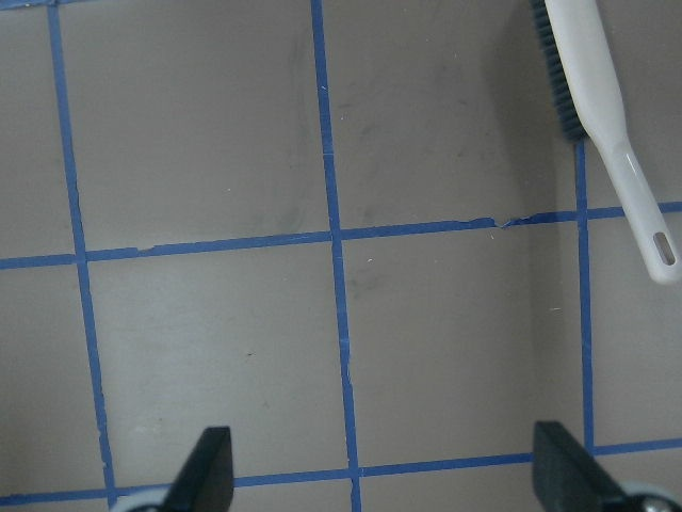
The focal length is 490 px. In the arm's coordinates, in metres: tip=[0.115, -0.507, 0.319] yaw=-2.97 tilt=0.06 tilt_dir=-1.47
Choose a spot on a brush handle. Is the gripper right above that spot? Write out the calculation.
Brush handle: pixel (656, 248)
Going straight down, the gripper lands at: (355, 305)
Gap right in the picture: about 0.242 m
Gap up in the picture: about 0.053 m
Picture right, in the arm's axes = (cos(yaw), sin(yaw)) = (cos(-2.97), sin(-2.97)) = (-0.985, -0.171)
Picture up, in the arm's axes = (-sin(yaw), cos(yaw)) = (0.171, -0.985)
Move = gap right * picture right + gap up * picture up = 0.242 * (-0.985, -0.171) + 0.053 * (0.171, -0.985) = (-0.229, -0.094) m
Goal = tip + move = (0.115, -0.507) + (-0.229, -0.094) = (-0.114, -0.601) m
Distance to move = sqrt((-0.229)^2 + (-0.094)^2) = 0.248 m
Lined up (within 0.02 m)? 0.248 >= 0.02, so no
